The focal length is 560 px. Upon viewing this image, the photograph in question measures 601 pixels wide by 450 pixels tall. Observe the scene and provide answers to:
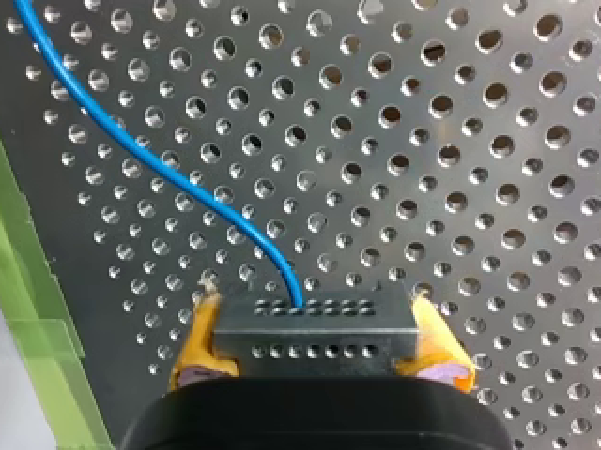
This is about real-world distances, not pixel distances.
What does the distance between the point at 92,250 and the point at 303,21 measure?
0.505ft

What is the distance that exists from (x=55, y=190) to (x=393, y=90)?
0.551ft

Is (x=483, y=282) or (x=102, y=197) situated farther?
(x=102, y=197)

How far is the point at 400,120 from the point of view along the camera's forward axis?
0.227 m

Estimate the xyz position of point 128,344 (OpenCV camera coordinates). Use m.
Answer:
(-0.093, 0.065, 0.306)

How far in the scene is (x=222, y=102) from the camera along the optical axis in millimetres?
240

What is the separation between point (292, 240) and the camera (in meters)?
0.259

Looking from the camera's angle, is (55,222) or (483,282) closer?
(483,282)

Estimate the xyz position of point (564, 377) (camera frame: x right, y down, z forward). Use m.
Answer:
(0.120, 0.070, 0.256)

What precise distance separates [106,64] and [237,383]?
0.656ft

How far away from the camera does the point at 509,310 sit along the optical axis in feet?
0.816

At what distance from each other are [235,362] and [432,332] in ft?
0.138

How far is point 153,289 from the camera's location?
287 millimetres

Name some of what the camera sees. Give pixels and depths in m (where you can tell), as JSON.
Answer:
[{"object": "perforated desk", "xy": [515, 188], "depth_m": 0.232}, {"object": "blue cable", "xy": [147, 160]}, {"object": "dark connector", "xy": [318, 353], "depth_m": 0.113}]

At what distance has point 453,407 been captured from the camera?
80mm

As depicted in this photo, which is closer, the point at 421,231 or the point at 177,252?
the point at 421,231

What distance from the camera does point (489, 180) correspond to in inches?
9.00

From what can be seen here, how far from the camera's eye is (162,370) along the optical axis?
0.308 m
